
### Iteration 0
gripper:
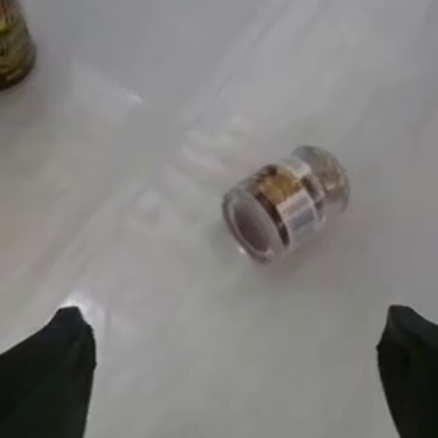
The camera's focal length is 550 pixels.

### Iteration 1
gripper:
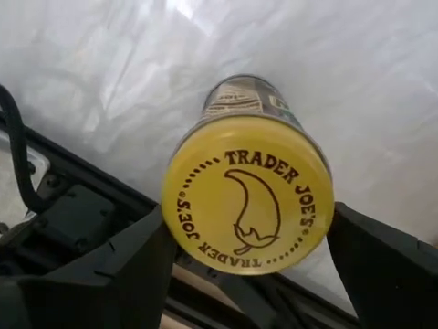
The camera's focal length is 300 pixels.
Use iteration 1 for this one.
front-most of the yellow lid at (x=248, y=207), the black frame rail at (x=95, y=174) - the yellow lid
